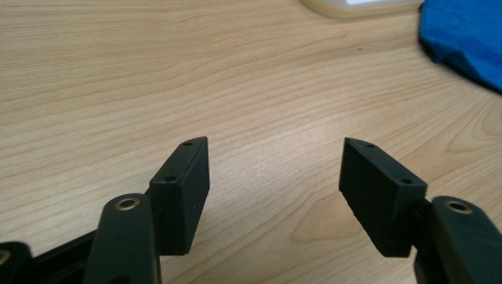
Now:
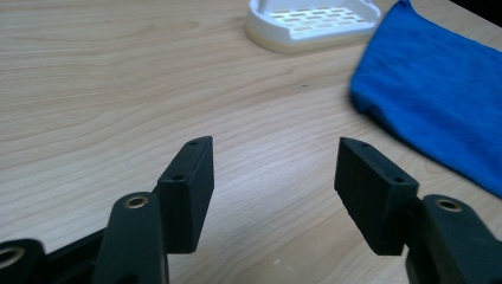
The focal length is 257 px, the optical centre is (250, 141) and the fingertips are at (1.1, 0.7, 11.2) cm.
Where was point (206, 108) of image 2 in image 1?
[270, 63]
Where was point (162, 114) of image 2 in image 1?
[232, 66]
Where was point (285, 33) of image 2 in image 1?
out of view
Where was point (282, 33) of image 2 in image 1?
out of view
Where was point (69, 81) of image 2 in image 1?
[147, 33]
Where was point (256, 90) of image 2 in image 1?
[314, 50]
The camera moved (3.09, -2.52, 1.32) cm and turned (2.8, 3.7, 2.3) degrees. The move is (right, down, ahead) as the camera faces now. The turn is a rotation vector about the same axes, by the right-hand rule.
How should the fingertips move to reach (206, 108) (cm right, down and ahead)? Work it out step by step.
Match in image 1: (270, 63)
Lens distortion: small
With the camera's turn undone = (270, 63) rotated by (-2.8, -3.7, -2.3) degrees = (250, 76)
Shift in x = 250 - 206 = 44 px
Pixels from centre = 250 - 250 = 0 px
Depth = (focal length × move right - pixels from centre × move ahead) / shift = (257 × 3.09 - 0 × 1.32) / 44 = (794.13 - 0) / 44 = 794.13 / 44 = 18.0 cm
Right of the camera = (x - centre x) × depth / focal length = (206 - 250) × 18.0 / 257 = -3.1 cm
Down from the camera = (y - centre y) × depth / focal length = (108 - 141) × 18.0 / 257 = -2.3 cm
From the fingertips = (right, down, depth) - fingertips = (-3.1, -2.3, 18.0) - (1.1, 0.7, 11.2) = (-4.2, -3.0, 6.8) cm
If I closed now, would that point be between the fingertips? no
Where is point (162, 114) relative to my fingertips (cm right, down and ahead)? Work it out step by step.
Match in image 1: (232, 66)
Lens distortion: small
With the camera's turn undone = (232, 66) rotated by (-2.8, -3.7, -2.3) degrees = (213, 80)
Shift in x = 213 - 162 = 51 px
Pixels from centre = 213 - 250 = -37 px
Depth = (focal length × move right - pixels from centre × move ahead) / shift = (257 × 3.09 - (-37) × 1.32) / 51 = (794.13 - (-48.84)) / 51 = 842.97 / 51 = 16.5 cm
Right of the camera = (x - centre x) × depth / focal length = (162 - 250) × 16.5 / 257 = -5.6 cm
Down from the camera = (y - centre y) × depth / focal length = (114 - 141) × 16.5 / 257 = -1.7 cm
From the fingertips = (right, down, depth) - fingertips = (-5.6, -1.7, 16.5) - (1.1, 0.7, 11.2) = (-6.7, -2.4, 5.3) cm
If I closed now, would that point be between the fingertips? no
